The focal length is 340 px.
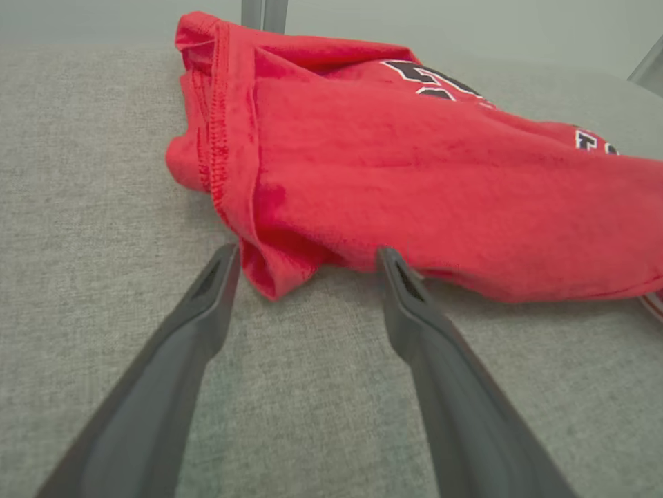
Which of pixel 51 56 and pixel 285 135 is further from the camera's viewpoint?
pixel 51 56

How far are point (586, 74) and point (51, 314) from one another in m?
0.597

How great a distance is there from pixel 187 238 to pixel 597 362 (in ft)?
0.578

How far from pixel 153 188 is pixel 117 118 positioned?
0.064m

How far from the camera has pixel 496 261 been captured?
0.125 m

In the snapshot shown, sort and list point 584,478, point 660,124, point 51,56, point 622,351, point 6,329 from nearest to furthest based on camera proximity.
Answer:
point 6,329 → point 584,478 → point 622,351 → point 51,56 → point 660,124

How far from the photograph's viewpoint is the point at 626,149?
0.291 metres

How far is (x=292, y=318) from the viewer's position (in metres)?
0.124

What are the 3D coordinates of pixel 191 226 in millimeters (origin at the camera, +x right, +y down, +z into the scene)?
(-59, -9, 137)

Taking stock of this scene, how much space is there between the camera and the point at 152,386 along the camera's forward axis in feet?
0.201

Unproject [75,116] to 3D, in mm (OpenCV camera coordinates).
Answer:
(-139, -72, 166)

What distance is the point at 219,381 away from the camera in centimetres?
10.6

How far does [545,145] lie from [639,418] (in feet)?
0.368

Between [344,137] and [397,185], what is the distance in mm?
29

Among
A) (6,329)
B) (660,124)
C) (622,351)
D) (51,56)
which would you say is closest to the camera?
(6,329)

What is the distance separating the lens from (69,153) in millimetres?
148

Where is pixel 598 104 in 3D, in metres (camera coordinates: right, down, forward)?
(0.275, -0.149, 0.361)

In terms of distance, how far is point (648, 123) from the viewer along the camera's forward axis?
36.4 cm

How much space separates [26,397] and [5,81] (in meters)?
0.203

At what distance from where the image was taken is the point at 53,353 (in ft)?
0.318

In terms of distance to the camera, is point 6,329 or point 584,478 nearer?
point 6,329

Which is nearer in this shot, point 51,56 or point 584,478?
point 584,478

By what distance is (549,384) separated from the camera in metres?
0.135
